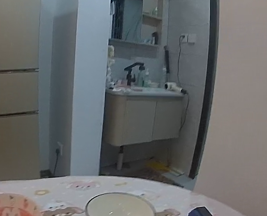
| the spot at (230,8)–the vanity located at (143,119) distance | 52.9 inches |
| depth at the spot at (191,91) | 89.0 inches |
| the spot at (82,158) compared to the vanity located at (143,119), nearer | the spot at (82,158) |
